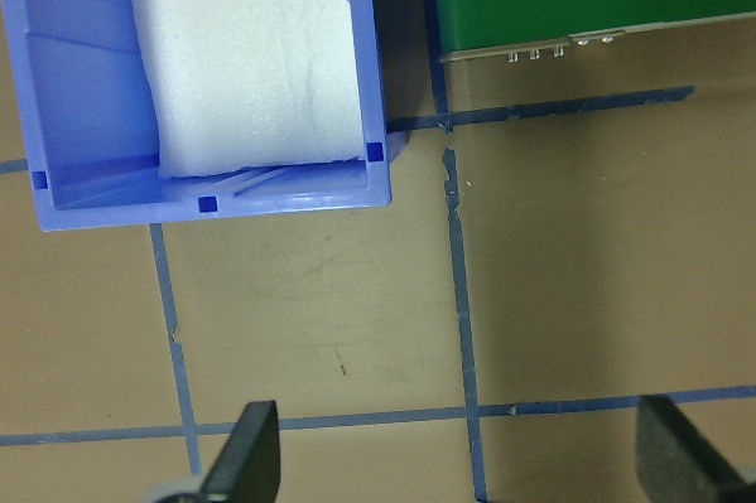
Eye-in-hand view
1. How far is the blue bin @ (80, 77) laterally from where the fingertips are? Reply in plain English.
Approximately 0.214 m to the left.
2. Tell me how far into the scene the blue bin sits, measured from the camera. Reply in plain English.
About 0.358 m.
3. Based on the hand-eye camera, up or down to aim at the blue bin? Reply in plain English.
Shift up.
